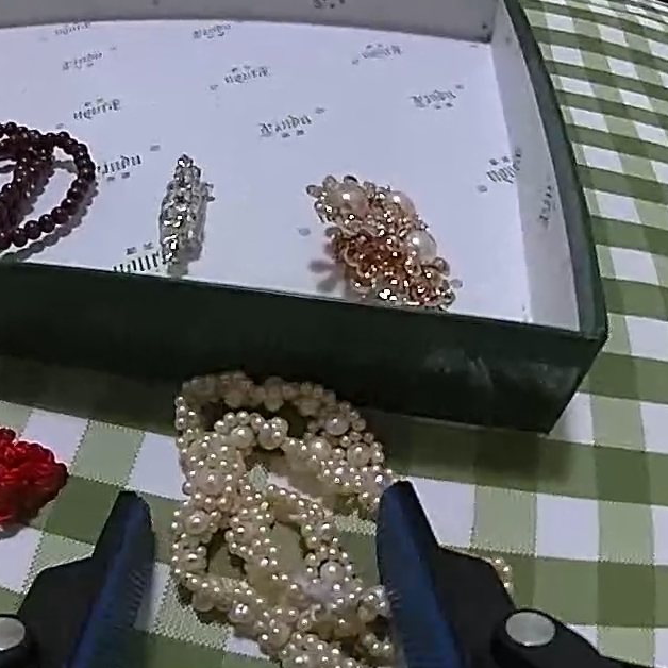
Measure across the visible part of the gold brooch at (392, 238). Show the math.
Physical size ≈ 2.5 cm
Edges: (340, 269), (422, 221)
Apparent size = √((422 − 340)² + (269 − 221)²) = 95 px
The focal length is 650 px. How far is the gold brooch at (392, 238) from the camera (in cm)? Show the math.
Depth = focal length × physical size / apparent size = 650 × 2.5 / 95 = 17.1 cm
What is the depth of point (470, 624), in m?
0.079
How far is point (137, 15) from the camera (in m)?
0.285
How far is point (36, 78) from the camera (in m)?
0.253
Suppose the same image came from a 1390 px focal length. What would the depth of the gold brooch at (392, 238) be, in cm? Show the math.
Depth = focal length × physical size / apparent size = 1390 × 2.5 / 95 = 36.6 cm
